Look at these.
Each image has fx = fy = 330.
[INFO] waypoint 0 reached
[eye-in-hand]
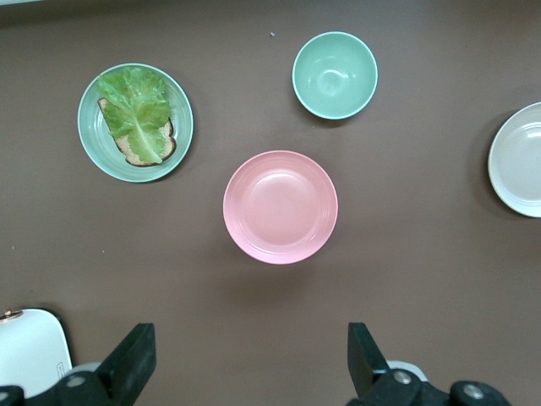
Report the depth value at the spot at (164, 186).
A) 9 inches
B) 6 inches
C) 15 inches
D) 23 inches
D) 23 inches
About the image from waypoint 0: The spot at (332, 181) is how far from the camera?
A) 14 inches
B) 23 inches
B) 23 inches
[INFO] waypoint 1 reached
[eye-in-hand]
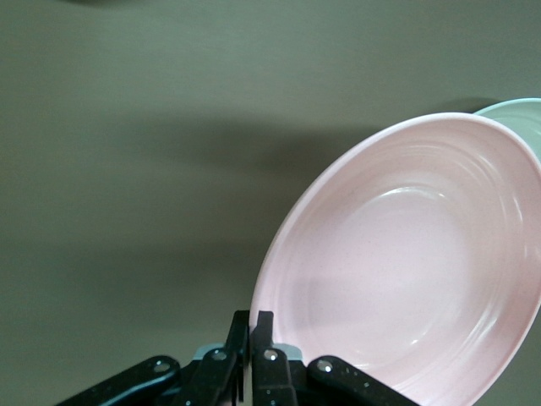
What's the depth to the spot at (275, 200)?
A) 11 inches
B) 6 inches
A) 11 inches
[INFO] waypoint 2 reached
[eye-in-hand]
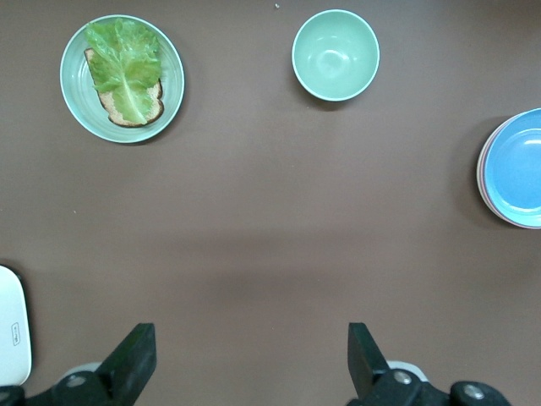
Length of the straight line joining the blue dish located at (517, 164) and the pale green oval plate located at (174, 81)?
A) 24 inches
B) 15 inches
A) 24 inches
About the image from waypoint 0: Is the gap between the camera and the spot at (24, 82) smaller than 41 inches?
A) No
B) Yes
B) Yes
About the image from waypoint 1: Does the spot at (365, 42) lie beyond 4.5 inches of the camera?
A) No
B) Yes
B) Yes
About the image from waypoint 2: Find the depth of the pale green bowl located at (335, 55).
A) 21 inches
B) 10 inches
A) 21 inches
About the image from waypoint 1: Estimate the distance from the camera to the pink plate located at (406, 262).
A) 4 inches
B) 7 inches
B) 7 inches
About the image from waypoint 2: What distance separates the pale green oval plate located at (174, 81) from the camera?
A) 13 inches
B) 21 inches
B) 21 inches
